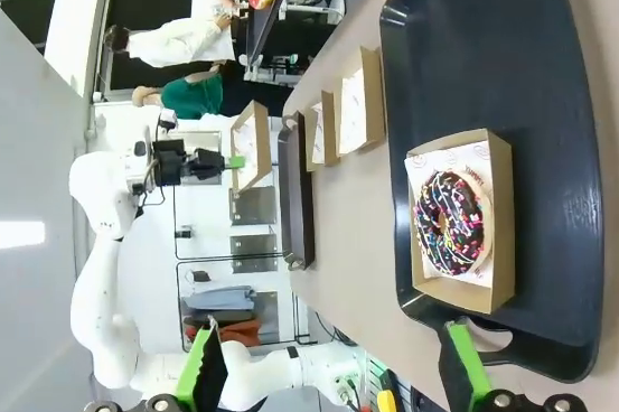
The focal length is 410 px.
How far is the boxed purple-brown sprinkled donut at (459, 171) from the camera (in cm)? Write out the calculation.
True size ≈ 14.7 cm
Edges: (457, 134), (465, 308)
Apparent size = sqrt((465 - 457)^2 + (308 - 134)^2) = 174 px
Distance from the camera = focal length * true size / apparent size = 410 * 14.7 / 174 = 34.6 cm
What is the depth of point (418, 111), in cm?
44.5
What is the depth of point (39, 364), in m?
2.35
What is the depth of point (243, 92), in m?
2.85
